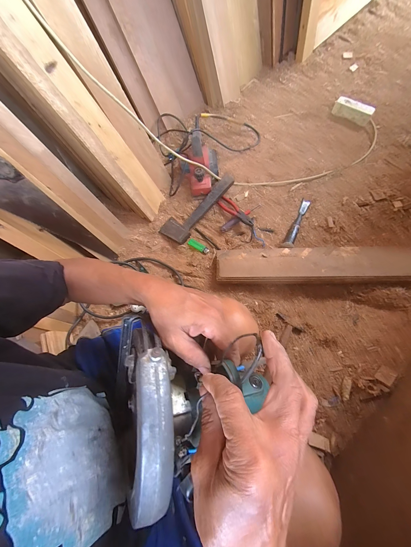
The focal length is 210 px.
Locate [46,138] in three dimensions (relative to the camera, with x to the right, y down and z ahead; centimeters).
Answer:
(-53.2, -45.2, 70.0)

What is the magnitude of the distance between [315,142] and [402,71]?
2.143ft

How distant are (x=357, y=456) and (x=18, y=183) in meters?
1.013

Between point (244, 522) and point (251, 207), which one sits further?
point (251, 207)

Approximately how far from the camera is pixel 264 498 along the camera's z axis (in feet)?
0.450

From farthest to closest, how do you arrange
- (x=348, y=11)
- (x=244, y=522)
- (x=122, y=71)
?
1. (x=348, y=11)
2. (x=122, y=71)
3. (x=244, y=522)

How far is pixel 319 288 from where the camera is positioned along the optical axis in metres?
0.694

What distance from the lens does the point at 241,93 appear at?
1.017 m

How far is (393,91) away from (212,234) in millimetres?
1125

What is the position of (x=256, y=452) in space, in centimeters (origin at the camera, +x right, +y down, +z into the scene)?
(3.5, 12.4, 14.4)

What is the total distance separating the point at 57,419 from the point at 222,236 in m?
0.665

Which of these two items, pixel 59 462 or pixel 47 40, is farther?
pixel 47 40

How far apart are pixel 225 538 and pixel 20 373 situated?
0.804ft

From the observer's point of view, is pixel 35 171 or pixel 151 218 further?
pixel 151 218

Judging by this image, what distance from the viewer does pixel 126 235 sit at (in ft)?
2.578

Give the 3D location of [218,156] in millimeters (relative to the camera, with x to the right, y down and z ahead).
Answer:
(57, -511, 908)

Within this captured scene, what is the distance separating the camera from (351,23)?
1.178 metres

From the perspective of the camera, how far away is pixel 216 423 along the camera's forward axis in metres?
0.187

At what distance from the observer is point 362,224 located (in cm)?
76.0

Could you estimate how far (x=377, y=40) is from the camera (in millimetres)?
1117

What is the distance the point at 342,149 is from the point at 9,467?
123.8cm

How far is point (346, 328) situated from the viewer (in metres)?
0.642

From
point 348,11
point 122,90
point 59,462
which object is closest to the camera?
point 59,462
